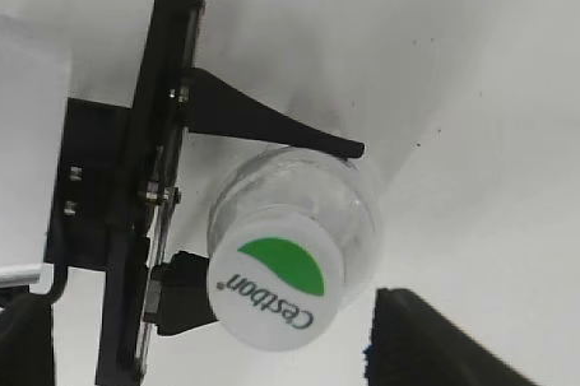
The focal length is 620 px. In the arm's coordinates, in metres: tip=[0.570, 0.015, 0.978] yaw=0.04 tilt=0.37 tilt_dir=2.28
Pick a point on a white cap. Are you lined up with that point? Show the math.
White cap: pixel (277, 266)
Where the gripper would land: (236, 301)
Gap right in the image ≈ 0.009 m
Gap up in the image ≈ 0.009 m
Image right, in the arm's axes = (cos(yaw), sin(yaw)) = (cos(0.04), sin(0.04)) = (0.999, 0.040)
Image up, in the arm's axes = (-sin(yaw), cos(yaw)) = (-0.040, 0.999)
Move = gap right × image right + gap up × image up = 0.009 × (0.999, 0.040) + 0.009 × (-0.040, 0.999) = (0.009, 0.009) m
New position = tip + move = (0.570, 0.015) + (0.009, 0.009) = (0.579, 0.024) m
Distance to move = √(0.009² + 0.009²) = 0.013 m
Lined up (within 0.02 m)? 0.013 < 0.02, so yes
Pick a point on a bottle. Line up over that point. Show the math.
Bottle: pixel (295, 222)
Where the gripper would land: (236, 301)
Gap right in the image ≈ 0.013 m
Gap up in the image ≈ 0.019 m
Image right, in the arm's axes = (cos(yaw), sin(yaw)) = (cos(0.04), sin(0.04)) = (0.999, 0.040)
Image up, in the arm's axes = (-sin(yaw), cos(yaw)) = (-0.040, 0.999)
Move = gap right × image right + gap up × image up = 0.013 × (0.999, 0.040) + 0.019 × (-0.040, 0.999) = (0.012, 0.020) m
New position = tip + move = (0.570, 0.015) + (0.012, 0.020) = (0.582, 0.035) m
Distance to move = √(0.012² + 0.020²) = 0.023 m
Lined up already (within 0.02 m)? 0.023 ≥ 0.02, so no
